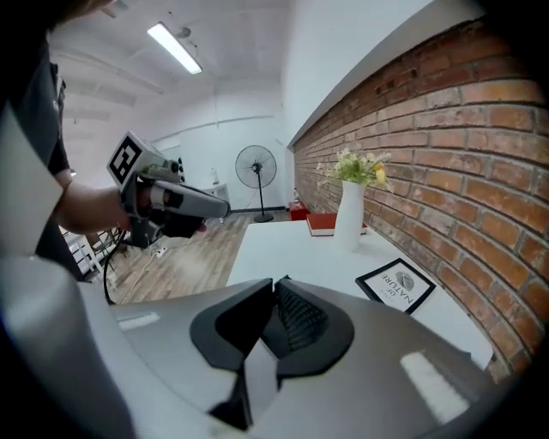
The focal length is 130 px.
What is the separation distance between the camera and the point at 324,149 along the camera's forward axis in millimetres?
1015

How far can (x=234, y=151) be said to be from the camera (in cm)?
259.1

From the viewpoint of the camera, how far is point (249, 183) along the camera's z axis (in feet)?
8.014

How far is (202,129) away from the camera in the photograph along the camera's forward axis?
2.373 m

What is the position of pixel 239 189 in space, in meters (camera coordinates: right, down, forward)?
(-0.857, -0.598, 2.939)

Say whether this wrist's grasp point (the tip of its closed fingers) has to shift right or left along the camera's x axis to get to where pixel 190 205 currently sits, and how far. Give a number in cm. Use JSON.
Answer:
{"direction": "left", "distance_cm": 9.9}

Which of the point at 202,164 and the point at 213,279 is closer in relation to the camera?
the point at 213,279

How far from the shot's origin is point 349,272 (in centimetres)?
31.7

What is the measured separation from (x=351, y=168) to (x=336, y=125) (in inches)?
26.64

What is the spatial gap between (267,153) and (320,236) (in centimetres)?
218.3

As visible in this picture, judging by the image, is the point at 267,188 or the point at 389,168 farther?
the point at 267,188

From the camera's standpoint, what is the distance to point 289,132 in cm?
179.2

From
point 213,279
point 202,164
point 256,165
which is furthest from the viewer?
point 202,164

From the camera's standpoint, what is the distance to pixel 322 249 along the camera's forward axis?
1.415 feet

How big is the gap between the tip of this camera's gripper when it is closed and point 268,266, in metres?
0.289

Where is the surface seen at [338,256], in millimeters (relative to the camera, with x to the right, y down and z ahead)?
(203, 136, 387)

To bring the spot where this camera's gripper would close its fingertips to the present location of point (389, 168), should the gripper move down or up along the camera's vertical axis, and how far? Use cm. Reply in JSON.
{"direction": "up", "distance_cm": 24.0}

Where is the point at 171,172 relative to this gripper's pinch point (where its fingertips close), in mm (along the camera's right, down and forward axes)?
(-160, -121, 60)

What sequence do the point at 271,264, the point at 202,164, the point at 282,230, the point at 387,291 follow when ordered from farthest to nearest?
the point at 202,164 > the point at 282,230 > the point at 271,264 > the point at 387,291

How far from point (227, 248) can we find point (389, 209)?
6.011 feet

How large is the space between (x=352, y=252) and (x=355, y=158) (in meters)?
0.301

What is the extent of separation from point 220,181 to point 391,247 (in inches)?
124.28

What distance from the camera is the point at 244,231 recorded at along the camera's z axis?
2233 mm

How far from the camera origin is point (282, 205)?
305.5 cm

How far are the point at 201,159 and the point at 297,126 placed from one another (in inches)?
95.84

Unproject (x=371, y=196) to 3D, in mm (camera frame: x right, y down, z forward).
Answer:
(453, -88, 532)
